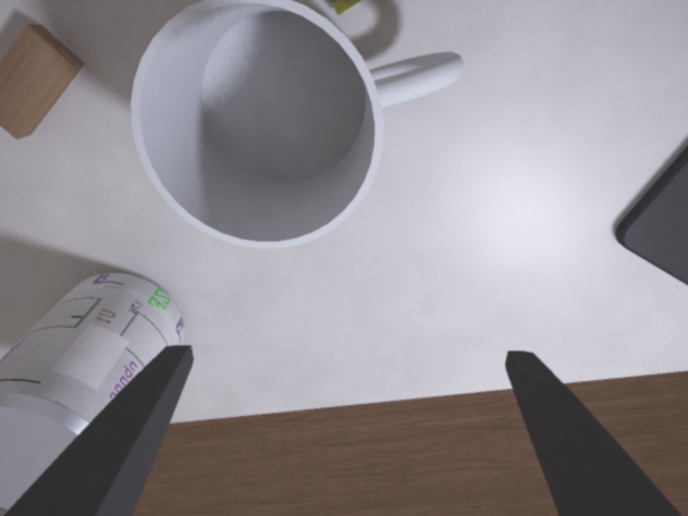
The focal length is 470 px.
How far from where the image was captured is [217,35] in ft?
0.692

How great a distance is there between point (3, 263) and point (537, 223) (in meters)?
0.316

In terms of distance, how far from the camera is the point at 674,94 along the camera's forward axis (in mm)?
238

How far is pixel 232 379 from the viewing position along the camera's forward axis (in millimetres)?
320

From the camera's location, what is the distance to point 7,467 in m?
0.201

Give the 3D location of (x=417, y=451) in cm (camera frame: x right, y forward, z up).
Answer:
(26.4, 166.1, -69.0)

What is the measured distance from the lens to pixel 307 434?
162.5 cm

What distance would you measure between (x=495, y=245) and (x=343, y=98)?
123 mm

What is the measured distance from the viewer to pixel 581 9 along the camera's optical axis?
0.727 ft

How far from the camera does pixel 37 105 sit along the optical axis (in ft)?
0.753

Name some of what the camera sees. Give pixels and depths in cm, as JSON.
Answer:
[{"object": "can", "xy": [58, 381], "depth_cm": 19.9}, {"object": "block", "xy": [28, 81], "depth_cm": 22.5}, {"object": "mug", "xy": [267, 118], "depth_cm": 24.0}]

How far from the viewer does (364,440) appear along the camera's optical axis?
1.637m

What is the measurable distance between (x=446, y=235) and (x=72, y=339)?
20.2 centimetres

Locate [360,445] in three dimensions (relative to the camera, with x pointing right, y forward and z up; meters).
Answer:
(0.061, 1.648, -0.665)

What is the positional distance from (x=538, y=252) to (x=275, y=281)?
0.521ft
